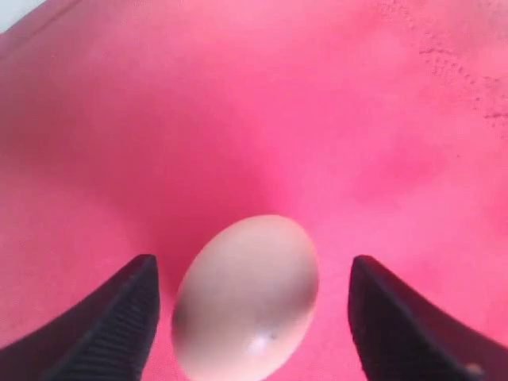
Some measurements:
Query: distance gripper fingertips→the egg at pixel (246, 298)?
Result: 1 centimeter.
